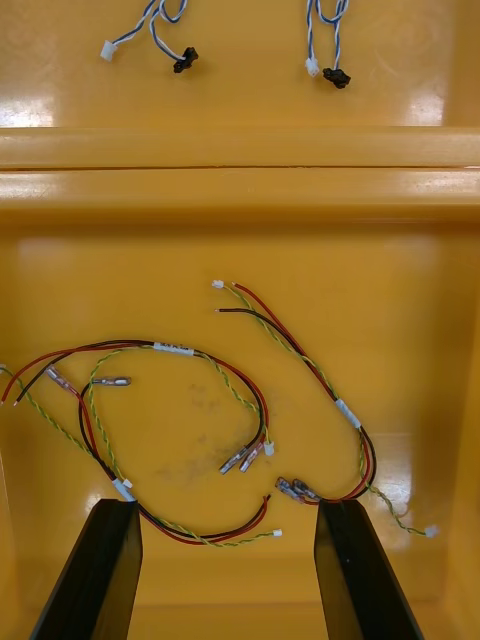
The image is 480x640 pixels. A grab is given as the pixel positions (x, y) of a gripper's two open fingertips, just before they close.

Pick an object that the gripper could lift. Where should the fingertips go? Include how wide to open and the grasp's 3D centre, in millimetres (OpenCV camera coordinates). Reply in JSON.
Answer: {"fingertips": [[324, 106], [343, 50]], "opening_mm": 28, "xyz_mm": [54, -126, 205]}

